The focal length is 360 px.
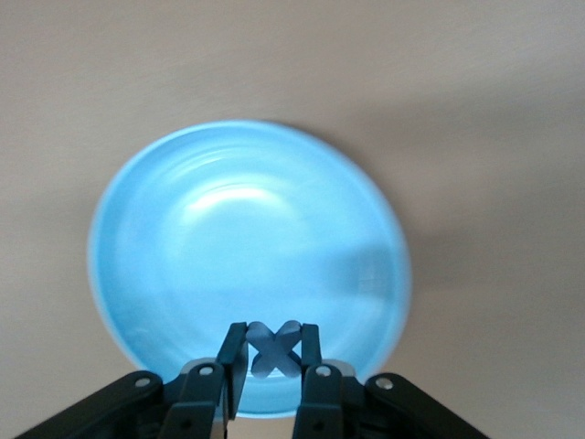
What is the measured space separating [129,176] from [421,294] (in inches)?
7.89

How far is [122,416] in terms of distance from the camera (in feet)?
0.321

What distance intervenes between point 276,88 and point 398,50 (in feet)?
0.238

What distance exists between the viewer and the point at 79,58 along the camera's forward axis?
0.219m

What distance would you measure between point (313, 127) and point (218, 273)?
0.376 feet

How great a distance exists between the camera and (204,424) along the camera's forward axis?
3.36 inches

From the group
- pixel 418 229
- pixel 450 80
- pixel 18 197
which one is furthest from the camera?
pixel 18 197

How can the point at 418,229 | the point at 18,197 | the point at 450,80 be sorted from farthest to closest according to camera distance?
the point at 18,197, the point at 418,229, the point at 450,80

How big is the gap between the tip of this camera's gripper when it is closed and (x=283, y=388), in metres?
0.101

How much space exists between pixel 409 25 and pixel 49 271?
0.294 meters

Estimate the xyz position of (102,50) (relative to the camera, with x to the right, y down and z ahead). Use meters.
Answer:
(-0.119, -0.106, 0.216)

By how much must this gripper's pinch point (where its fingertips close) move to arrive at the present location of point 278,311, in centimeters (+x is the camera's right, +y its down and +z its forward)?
(-0.1, -0.2, 8.0)

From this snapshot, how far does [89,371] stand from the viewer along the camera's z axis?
0.283 m

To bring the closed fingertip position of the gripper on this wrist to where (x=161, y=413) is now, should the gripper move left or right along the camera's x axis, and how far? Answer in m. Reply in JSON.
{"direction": "left", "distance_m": 0.030}

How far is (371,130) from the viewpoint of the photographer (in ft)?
0.696

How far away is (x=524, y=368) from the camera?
242 millimetres

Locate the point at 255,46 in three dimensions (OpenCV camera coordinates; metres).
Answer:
(-0.023, -0.104, 0.207)

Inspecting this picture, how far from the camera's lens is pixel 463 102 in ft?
0.665

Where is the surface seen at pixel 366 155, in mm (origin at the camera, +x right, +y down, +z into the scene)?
(43, -42, 216)

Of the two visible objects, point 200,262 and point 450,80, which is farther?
point 200,262

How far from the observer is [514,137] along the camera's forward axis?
0.672ft

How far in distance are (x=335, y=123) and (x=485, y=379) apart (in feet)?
0.673

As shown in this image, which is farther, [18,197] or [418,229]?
[18,197]

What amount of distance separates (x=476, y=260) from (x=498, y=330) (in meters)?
0.054

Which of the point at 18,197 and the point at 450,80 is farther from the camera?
the point at 18,197

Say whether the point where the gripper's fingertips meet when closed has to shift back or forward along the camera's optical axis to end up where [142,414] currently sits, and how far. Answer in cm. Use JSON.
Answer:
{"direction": "back", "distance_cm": 6.0}

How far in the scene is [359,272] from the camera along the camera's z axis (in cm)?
22.7
